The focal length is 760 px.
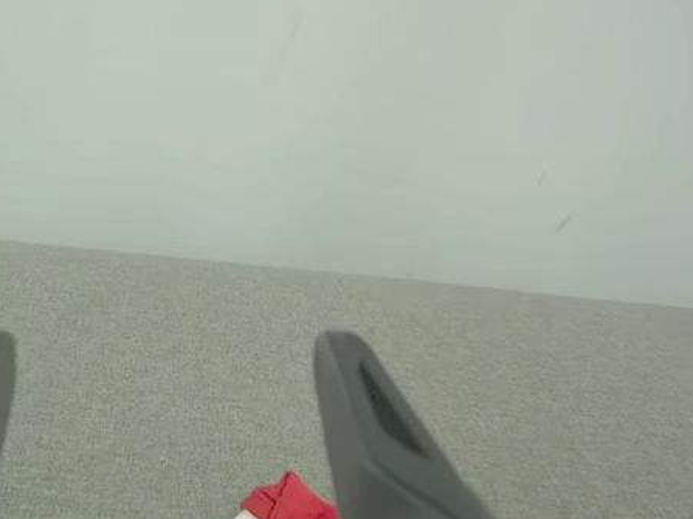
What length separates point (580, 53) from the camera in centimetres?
64.9

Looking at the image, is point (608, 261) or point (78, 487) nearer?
point (78, 487)

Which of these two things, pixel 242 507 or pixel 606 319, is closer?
pixel 242 507

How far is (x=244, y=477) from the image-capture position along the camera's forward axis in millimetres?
290

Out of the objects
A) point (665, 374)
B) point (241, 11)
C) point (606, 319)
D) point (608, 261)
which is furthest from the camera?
point (608, 261)

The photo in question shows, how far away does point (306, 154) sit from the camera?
63.7cm

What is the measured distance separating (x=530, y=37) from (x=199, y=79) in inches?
10.16

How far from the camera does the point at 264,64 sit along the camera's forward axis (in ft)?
1.968

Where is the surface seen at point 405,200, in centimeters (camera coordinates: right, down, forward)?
(4.6, -5.0, 67.3)

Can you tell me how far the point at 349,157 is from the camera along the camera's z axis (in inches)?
25.45

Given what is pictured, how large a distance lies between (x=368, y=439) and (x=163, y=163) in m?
0.560

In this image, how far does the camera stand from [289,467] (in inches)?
11.92

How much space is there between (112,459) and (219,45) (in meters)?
0.391

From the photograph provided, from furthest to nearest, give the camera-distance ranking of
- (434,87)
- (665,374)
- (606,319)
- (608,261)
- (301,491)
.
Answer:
1. (608,261)
2. (434,87)
3. (606,319)
4. (665,374)
5. (301,491)

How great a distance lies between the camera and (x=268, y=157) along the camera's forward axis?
2.073 feet

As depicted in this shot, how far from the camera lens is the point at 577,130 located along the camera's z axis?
678mm

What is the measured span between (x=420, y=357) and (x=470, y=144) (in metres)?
0.302

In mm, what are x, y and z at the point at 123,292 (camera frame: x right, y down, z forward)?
(-123, 18, 409)

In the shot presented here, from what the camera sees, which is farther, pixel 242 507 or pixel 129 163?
pixel 129 163

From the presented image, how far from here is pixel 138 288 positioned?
41.7 centimetres

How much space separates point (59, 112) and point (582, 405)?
42.9 cm

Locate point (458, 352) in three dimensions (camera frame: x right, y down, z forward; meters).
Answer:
(0.055, 0.049, 0.419)

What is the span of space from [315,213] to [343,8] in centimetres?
16.7
